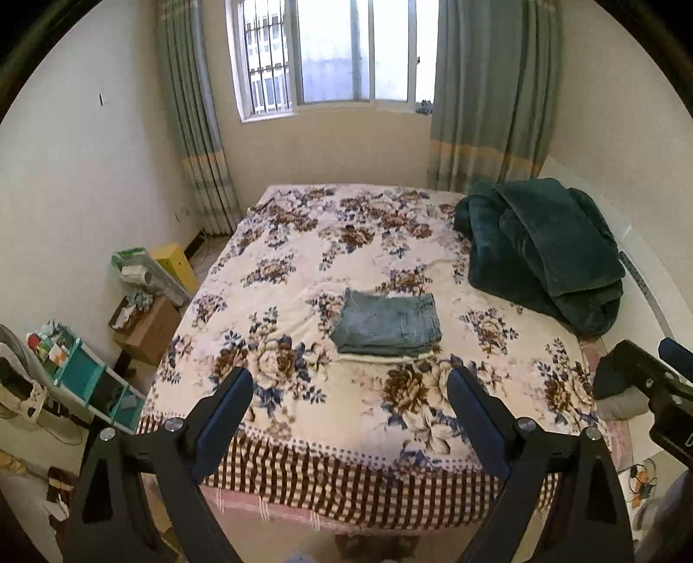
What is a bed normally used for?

Sleeping or resting

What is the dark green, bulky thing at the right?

It looks like a folded blanket.

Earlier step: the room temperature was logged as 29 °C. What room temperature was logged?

29 °C

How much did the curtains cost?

I can't tell the curtains' price from the photo.

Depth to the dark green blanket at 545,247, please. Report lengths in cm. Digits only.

79.6

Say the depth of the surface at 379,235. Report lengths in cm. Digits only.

124.4

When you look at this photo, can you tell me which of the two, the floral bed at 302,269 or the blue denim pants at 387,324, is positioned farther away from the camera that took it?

floral bed

